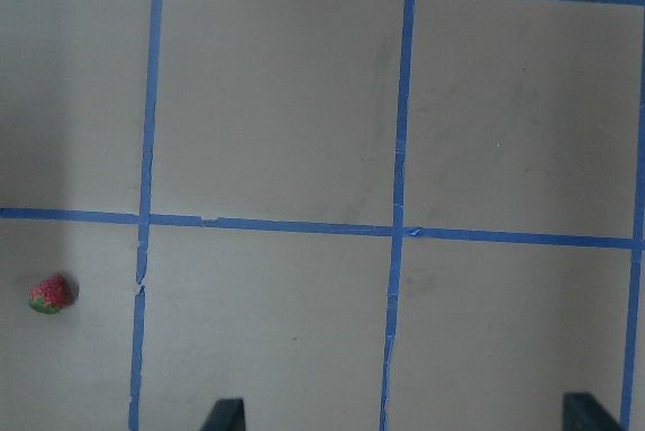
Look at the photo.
Estimate the distance between the camera and the strawberry. (Unit: cm) Round it.

Approximately 48 cm

how far left or right do the fingers have to go to be in line with the strawberry
(Unit: cm) Round it.

Left by 30 cm

